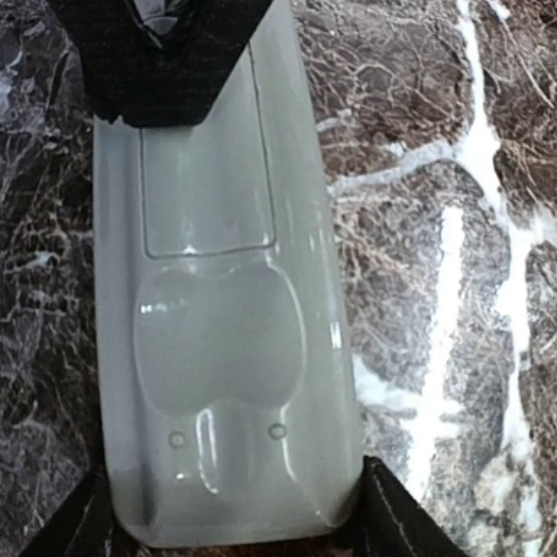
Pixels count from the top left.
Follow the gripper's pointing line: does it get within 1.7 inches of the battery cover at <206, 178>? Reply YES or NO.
NO
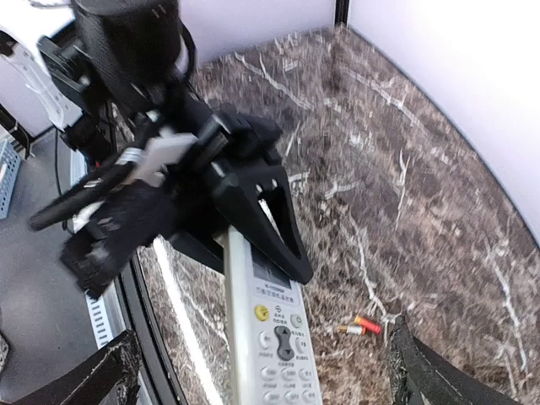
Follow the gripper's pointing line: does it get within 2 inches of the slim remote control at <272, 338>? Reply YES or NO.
YES
